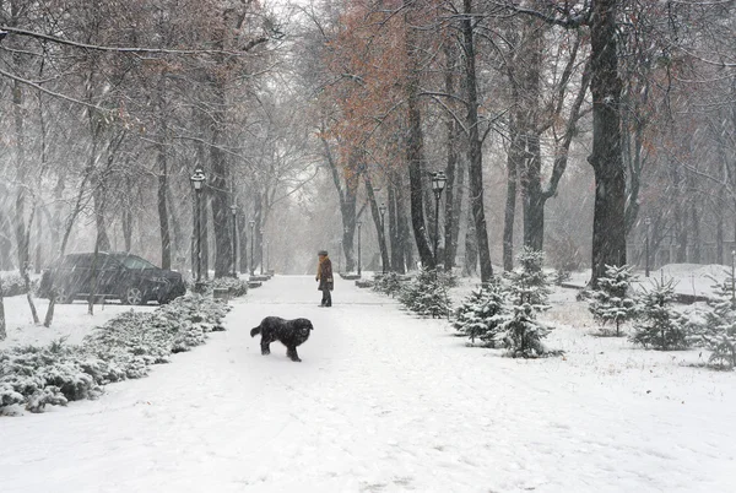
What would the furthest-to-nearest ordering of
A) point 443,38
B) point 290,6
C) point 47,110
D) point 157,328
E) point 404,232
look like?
1. point 404,232
2. point 290,6
3. point 443,38
4. point 47,110
5. point 157,328

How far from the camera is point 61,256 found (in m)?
18.3

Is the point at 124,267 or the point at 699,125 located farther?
the point at 699,125

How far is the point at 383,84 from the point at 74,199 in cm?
926

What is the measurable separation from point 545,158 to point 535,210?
3984 mm

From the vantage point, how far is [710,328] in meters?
9.06

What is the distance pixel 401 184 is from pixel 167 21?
16705 mm

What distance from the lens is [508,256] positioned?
30062mm

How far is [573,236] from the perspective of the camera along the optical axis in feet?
188

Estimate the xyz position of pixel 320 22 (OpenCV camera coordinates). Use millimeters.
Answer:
(-2292, -10865, 30609)

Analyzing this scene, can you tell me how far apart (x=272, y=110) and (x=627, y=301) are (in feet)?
87.9

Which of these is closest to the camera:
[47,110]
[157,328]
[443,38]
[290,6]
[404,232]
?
[157,328]

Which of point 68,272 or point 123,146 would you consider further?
point 68,272

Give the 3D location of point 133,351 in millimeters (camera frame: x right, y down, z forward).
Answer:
(-3509, 1567, 9422)

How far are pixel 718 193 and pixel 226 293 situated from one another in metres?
33.3

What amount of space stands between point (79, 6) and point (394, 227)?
22.5 metres

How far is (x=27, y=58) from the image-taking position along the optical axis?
37.9 feet

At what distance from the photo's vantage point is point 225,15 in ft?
64.9

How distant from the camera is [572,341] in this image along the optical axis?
1132cm

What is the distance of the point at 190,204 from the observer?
1500 inches

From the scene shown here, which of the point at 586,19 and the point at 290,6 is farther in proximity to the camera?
the point at 290,6

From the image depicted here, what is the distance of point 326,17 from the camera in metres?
30.7

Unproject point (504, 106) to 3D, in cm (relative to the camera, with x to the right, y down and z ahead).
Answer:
(494, -507, 2278)
